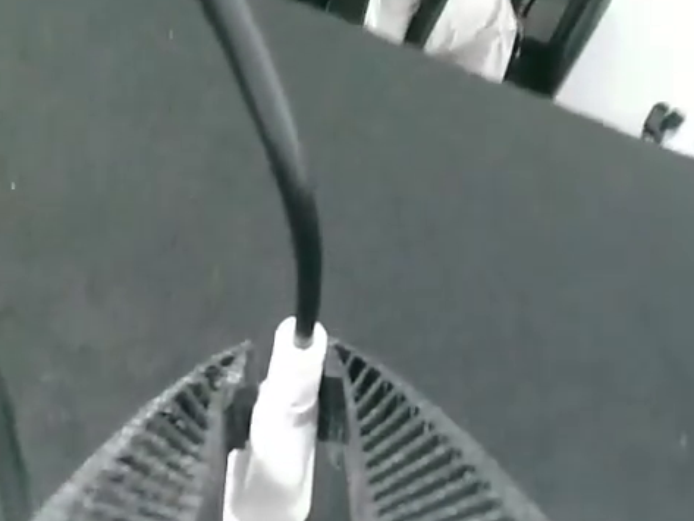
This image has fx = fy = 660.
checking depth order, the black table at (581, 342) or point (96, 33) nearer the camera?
The black table at (581, 342)
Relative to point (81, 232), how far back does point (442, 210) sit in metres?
0.047 meters
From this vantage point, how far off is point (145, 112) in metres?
0.254 meters
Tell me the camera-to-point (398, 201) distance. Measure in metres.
0.251 meters
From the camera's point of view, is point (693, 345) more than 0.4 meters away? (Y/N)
N
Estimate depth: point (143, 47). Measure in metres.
0.283 meters
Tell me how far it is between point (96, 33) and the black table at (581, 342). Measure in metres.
0.229 meters
